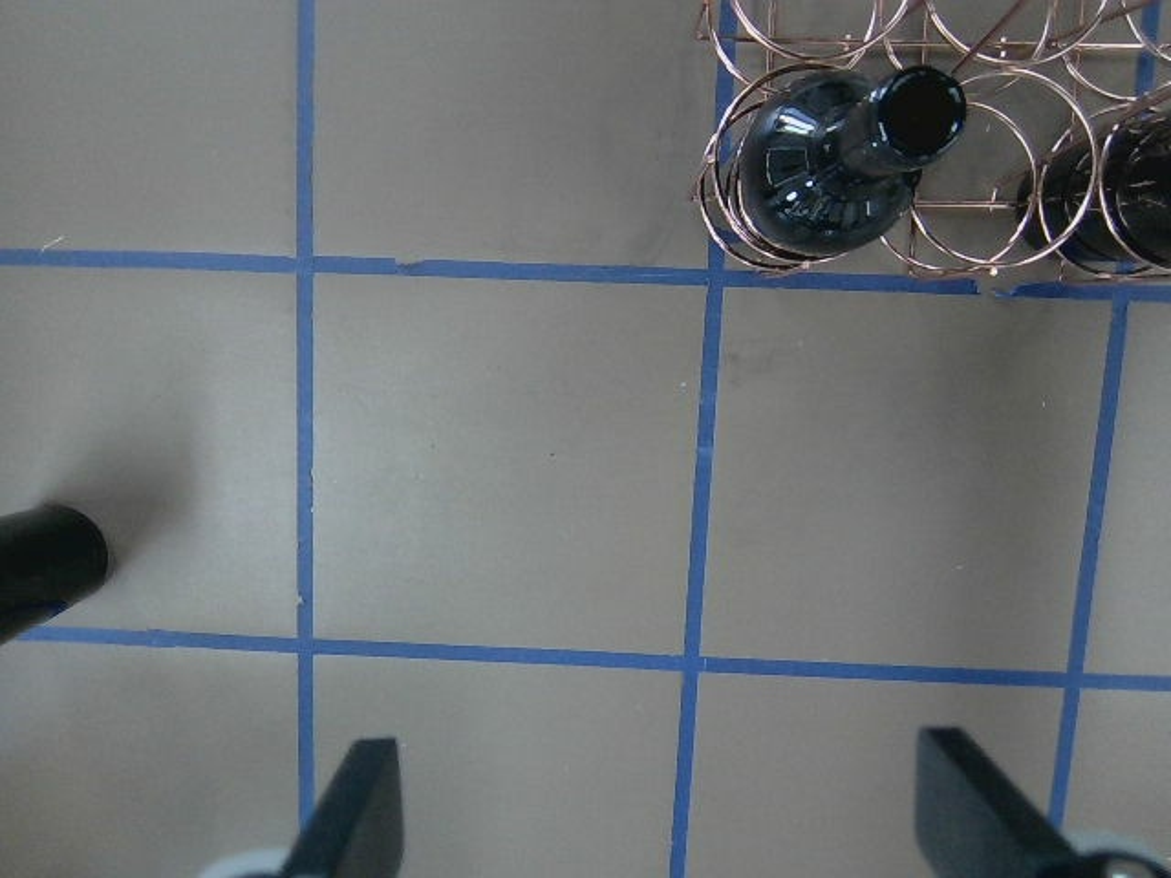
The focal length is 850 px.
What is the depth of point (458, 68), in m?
0.488
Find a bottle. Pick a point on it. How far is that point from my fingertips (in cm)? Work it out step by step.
Where the fingertips would meet: pixel (653, 751), depth ≈ 16.0 cm
Bottle: pixel (835, 150), depth ≈ 29.2 cm
Ahead = object depth - fingertip depth = 29.2 - 16.0 = 13.2 cm
Right of the fingertips ≈ 7.2 cm
Down from the fingertips ≈ -15.8 cm
Total distance = sqrt(ahead^2 + right^2 + down^2) = sqrt(13.2^2 + 7.2^2 + (-15.8)^2) = 21.8 cm
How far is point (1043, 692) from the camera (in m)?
0.530
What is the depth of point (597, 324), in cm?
50.6
